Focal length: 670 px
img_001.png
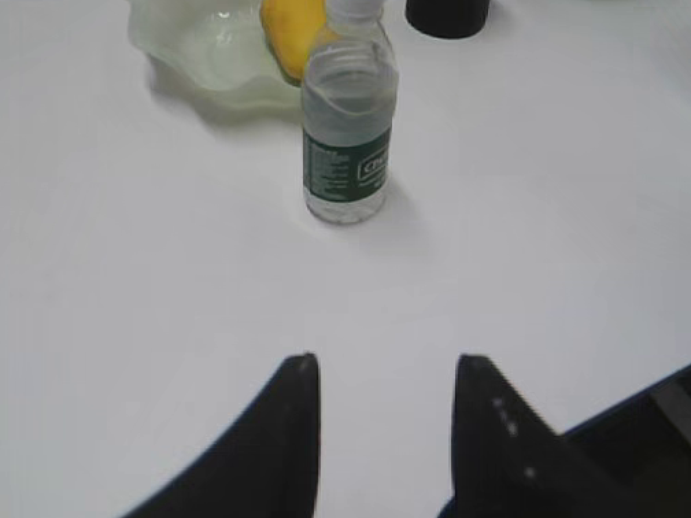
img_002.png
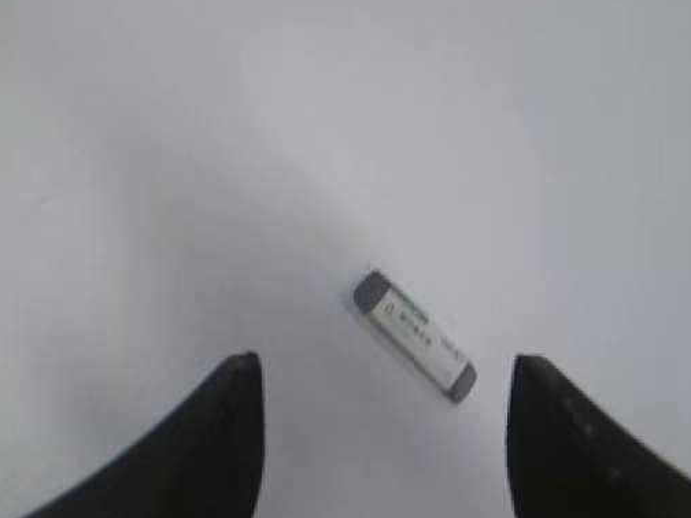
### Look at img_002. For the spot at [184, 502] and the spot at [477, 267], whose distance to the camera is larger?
The spot at [477, 267].

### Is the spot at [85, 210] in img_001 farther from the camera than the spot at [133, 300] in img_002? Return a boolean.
True

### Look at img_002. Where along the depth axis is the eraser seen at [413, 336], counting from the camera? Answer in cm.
27.0 centimeters.

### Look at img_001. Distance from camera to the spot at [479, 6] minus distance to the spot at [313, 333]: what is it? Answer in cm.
18.6 centimeters.

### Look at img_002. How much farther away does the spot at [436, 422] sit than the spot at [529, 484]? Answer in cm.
17.2 centimeters.

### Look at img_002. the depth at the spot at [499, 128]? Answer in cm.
30.7 centimeters.

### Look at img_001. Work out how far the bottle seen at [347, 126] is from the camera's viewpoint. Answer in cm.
38.9 centimeters.

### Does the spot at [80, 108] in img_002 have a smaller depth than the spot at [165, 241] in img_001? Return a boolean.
True

